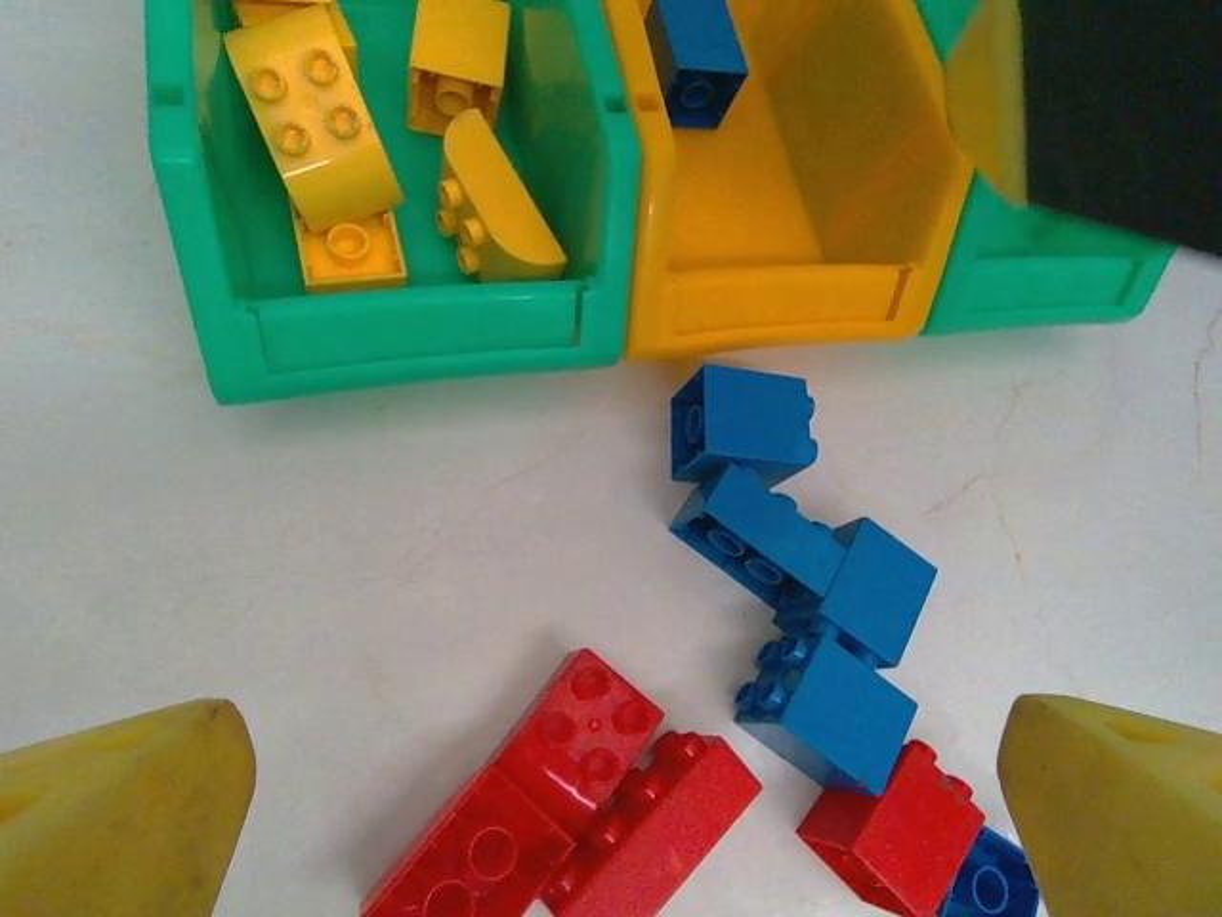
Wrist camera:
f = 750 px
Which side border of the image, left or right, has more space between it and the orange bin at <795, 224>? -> left
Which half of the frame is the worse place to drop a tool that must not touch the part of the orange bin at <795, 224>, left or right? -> right
